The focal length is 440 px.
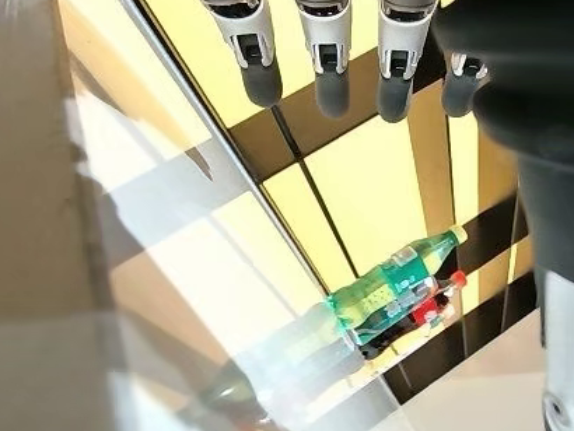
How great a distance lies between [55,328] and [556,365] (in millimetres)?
108

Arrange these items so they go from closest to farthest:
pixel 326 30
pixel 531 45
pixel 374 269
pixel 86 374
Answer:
pixel 531 45 < pixel 86 374 < pixel 326 30 < pixel 374 269

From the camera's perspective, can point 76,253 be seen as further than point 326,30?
No

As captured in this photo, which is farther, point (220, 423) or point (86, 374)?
point (220, 423)

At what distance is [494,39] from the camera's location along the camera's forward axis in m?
0.058

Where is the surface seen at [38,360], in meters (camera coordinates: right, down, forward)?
(-0.043, 0.026, 0.087)

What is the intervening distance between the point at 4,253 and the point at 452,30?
9.3cm

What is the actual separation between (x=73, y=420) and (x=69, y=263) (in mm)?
31

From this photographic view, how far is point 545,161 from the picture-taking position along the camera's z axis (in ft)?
0.206

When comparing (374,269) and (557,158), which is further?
(374,269)

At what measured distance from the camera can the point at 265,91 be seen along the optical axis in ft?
0.554

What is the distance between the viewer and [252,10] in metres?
0.126

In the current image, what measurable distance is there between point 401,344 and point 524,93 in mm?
697

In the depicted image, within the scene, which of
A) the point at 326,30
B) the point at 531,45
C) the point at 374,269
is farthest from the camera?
the point at 374,269

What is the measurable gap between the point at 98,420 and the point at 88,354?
13 mm

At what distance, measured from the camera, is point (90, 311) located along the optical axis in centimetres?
9.9

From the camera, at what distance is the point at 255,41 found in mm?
144

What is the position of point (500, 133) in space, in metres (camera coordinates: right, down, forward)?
(0.035, -0.013, 0.068)

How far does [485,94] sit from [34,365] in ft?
0.300

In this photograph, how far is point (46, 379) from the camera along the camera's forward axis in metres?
0.086

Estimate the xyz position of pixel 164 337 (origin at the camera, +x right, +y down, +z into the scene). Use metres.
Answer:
(-0.033, 0.034, 0.129)

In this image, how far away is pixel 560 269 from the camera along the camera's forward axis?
0.256 feet

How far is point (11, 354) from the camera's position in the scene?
0.085 meters
